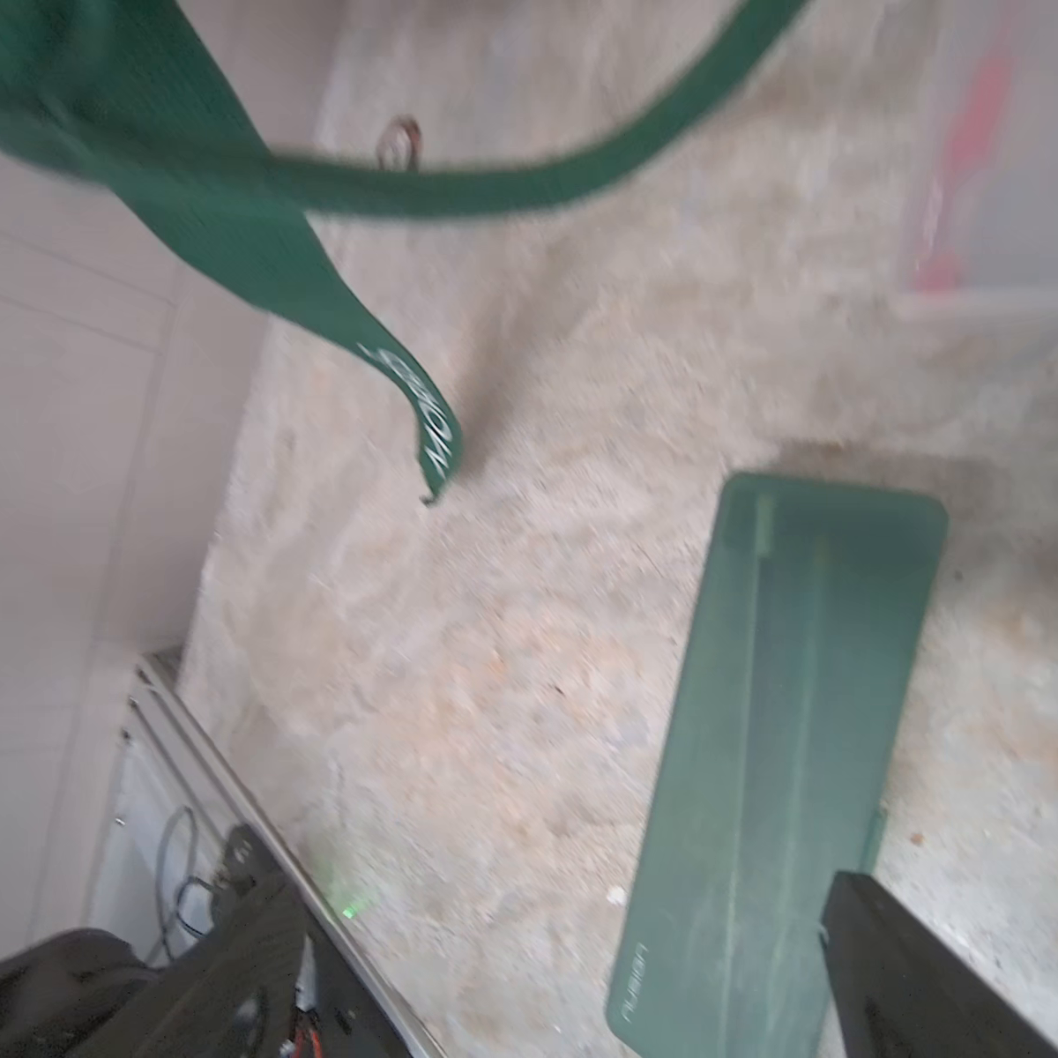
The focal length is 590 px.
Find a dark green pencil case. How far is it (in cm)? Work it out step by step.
Position in the image: (777, 751)
Edge pixels: (664, 749), (881, 798)
Span in pixels = sqrt((881 - 664)**2 + (798 - 749)**2) = 222 px
True span ~ 7.1 cm
Distance = focal length * true span / span in pixels = 590 * 7.1 / 222 = 18.9 cm
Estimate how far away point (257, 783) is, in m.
0.43
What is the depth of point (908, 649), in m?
0.18
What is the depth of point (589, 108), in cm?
29.6
